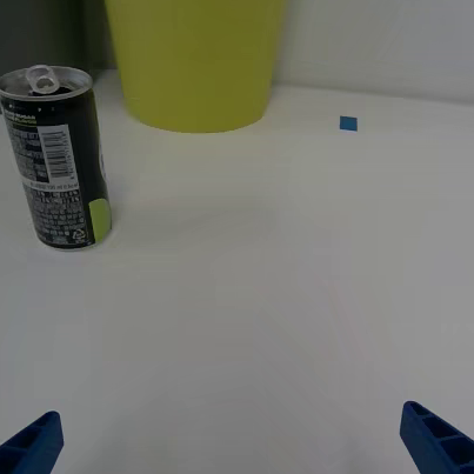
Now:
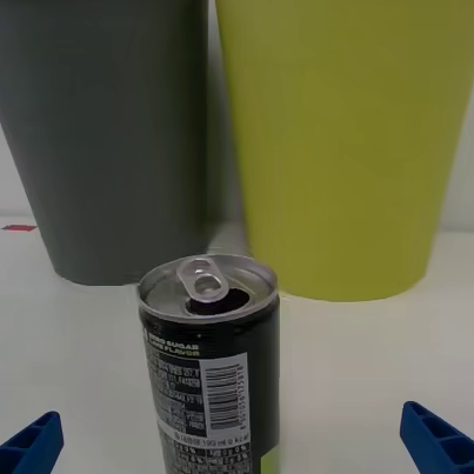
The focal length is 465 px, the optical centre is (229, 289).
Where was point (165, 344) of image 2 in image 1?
[15, 116]
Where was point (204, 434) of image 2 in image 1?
[47, 181]
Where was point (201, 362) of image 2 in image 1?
[38, 128]
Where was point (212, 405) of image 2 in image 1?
[49, 159]
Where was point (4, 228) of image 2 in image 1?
out of view
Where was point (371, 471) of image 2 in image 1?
[172, 227]
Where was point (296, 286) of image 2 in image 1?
[156, 119]
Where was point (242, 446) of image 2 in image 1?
[74, 191]
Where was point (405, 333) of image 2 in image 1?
[228, 155]
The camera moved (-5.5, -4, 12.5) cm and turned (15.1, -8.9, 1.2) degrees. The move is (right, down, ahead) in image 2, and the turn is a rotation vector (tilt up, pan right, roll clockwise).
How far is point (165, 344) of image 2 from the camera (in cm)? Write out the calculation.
In image 1: (15, 116)
Lens distortion: small
Corrected for the turn = (15, 116) rotated by (-15.1, 8.9, -1.2) degrees = (105, 255)
Shift in y = 255 − 344 = -89 px
Pixels from centre = 255 − 289 = -34 px
Depth = (focal length × move down − pixels from centre × move ahead) / shift = (465 × (-4) − (-34) × 12.5) / (-89) = (-1860 − (-425)) / (-89) = -1435 / (-89) = 16.1 cm
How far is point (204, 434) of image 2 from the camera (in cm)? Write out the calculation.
In image 1: (47, 181)
Lens distortion: small
Corrected for the turn = (47, 181) rotated by (-15.1, 8.9, -1.2) degrees = (129, 311)
Shift in y = 311 − 434 = -123 px
Pixels from centre = 311 − 289 = 22 px
Depth = (focal length × move down − pixels from centre × move ahead) / shift = (465 × (-4) − 22 × 12.5) / (-123) = (-1860 − 275) / (-123) = -2135 / (-123) = 17.4 cm
